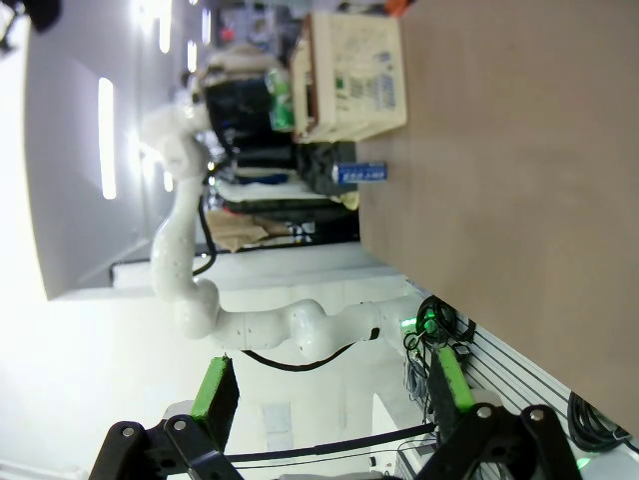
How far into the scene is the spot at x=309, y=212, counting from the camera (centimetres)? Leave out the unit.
163.8
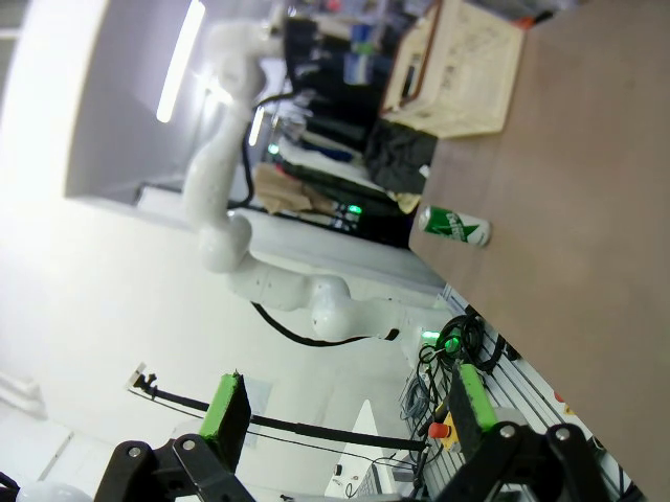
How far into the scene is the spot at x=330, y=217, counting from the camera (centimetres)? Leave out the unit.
180.9
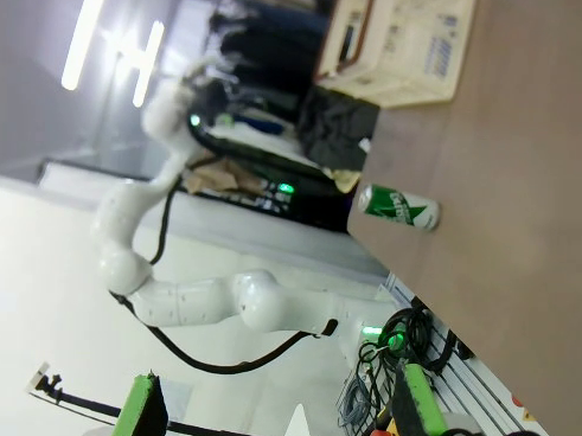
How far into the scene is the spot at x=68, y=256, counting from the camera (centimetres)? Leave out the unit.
152.9
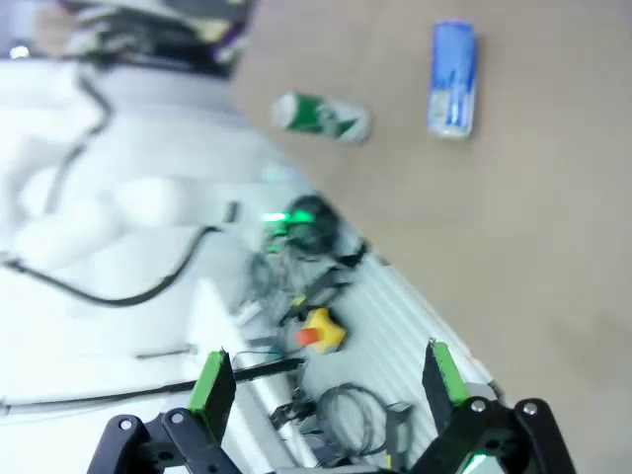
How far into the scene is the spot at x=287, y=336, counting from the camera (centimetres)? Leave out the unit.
93.5
